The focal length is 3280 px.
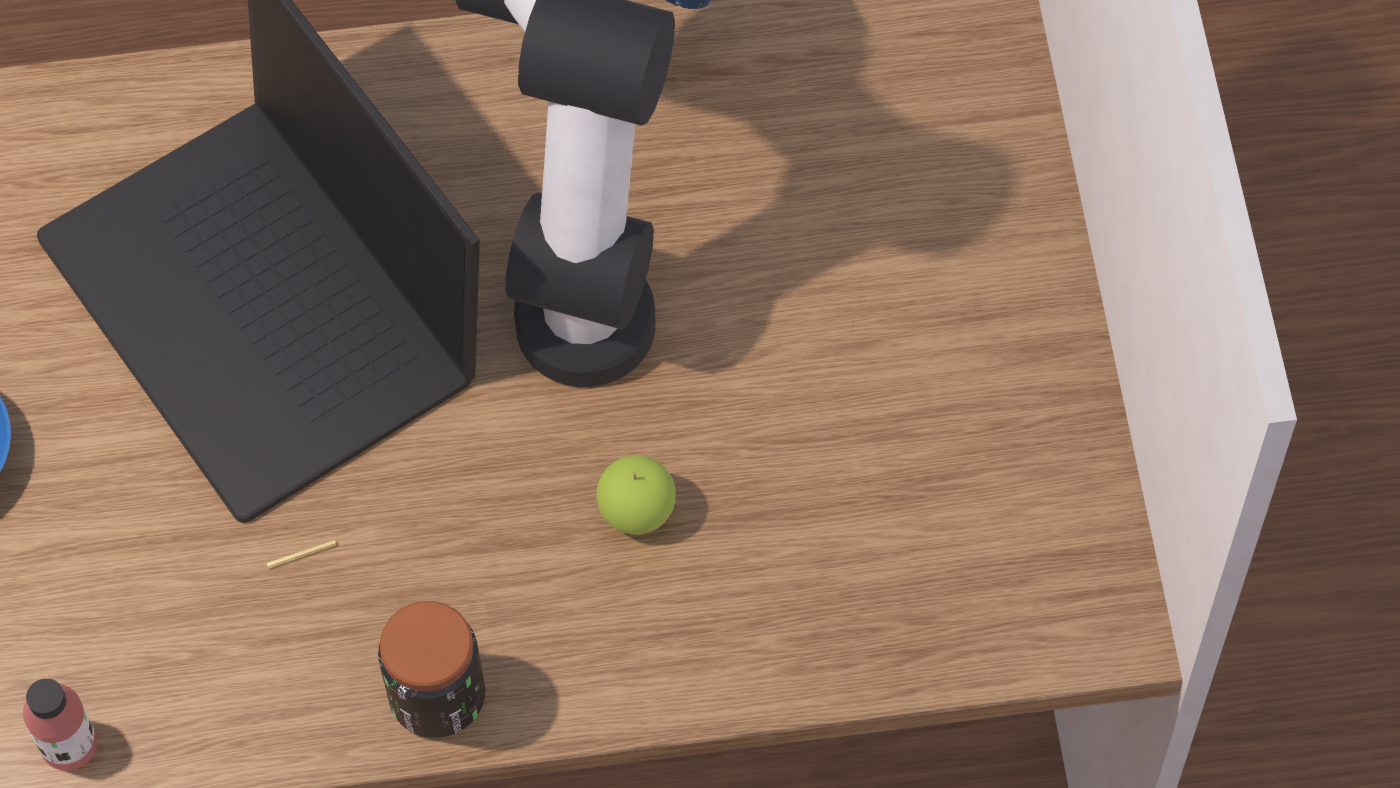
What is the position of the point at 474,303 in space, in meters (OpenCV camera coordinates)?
(-0.190, -0.076, 2.763)

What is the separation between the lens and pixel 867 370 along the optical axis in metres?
2.879

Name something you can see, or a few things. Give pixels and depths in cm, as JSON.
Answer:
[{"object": "laptop", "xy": [281, 277], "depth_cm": 291.6}]

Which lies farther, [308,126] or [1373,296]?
[1373,296]

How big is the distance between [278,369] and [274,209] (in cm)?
16.3

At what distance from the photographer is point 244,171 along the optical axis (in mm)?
2966

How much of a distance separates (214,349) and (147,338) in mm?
61

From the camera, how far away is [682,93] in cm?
301.5

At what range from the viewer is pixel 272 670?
2.755 meters

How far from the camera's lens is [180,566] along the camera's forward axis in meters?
2.800

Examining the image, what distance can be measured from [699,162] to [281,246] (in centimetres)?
38.4

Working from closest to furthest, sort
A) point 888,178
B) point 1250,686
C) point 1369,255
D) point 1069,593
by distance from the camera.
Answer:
point 1069,593, point 888,178, point 1250,686, point 1369,255

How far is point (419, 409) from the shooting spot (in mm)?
2854

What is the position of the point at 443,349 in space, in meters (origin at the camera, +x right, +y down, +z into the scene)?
(-0.225, -0.039, 2.881)

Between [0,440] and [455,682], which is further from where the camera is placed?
[0,440]

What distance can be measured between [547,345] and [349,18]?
46.56 inches

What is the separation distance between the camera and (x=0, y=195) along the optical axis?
297.3 cm

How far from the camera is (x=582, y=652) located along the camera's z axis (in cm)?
275.9
